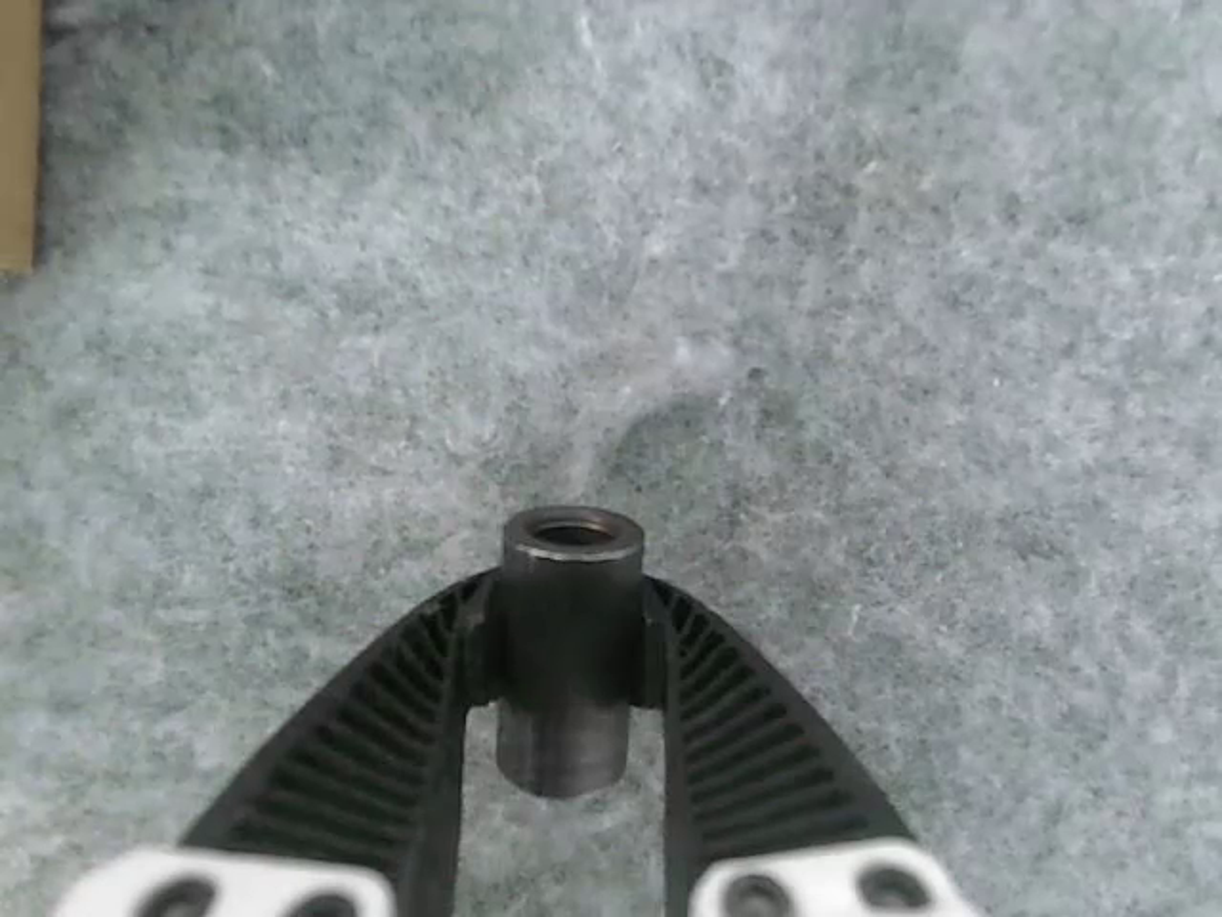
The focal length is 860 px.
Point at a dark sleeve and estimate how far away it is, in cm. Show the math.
Location: (568, 660)
Opposite edges: (552, 795), (572, 507)
Size in pixels = √((572 − 552)² + (795 − 507)²) = 289 px
Actual size ≈ 3.8 cm
Distance = focal length × actual size / size in pixels = 860 × 3.8 / 289 = 11.3 cm
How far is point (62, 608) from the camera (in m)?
0.13
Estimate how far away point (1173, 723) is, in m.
0.14
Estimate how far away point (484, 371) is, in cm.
13.3
